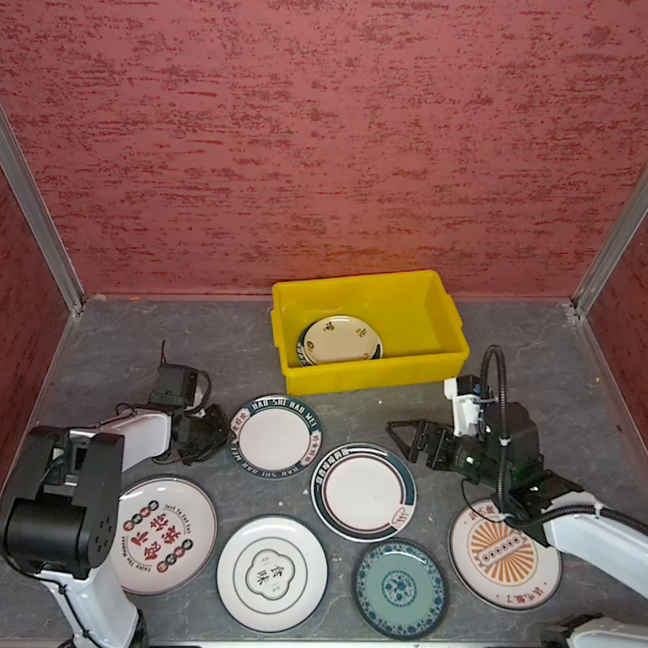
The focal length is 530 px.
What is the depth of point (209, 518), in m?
0.888
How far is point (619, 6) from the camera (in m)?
0.812
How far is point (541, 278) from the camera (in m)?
1.250
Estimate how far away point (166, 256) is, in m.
1.192
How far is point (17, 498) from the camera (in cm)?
50.2
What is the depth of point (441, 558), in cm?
86.0
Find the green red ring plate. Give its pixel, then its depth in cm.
(362, 492), 93.4 cm
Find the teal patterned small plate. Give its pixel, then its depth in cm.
(401, 591), 82.8 cm
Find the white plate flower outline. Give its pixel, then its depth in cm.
(272, 570), 84.4 cm
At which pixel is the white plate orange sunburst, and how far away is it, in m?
(512, 568), 0.854 m
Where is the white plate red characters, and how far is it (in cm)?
(168, 526), 89.0 cm
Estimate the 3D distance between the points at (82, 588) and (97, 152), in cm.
78.2
